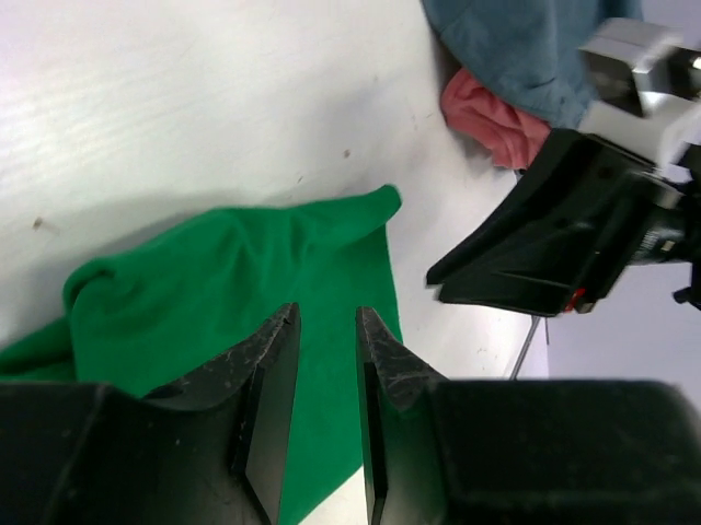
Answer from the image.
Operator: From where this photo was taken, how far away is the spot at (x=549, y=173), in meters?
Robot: ~0.254 m.
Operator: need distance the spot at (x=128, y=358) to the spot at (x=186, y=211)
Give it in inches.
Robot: ~3.1 in.
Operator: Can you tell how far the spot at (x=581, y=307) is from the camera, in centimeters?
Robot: ~26.6 cm.
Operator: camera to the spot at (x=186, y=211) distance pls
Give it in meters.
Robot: ~0.219 m.
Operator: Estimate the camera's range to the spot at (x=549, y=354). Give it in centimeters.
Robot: ~91.2 cm.
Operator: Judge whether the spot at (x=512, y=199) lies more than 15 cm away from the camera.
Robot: Yes.
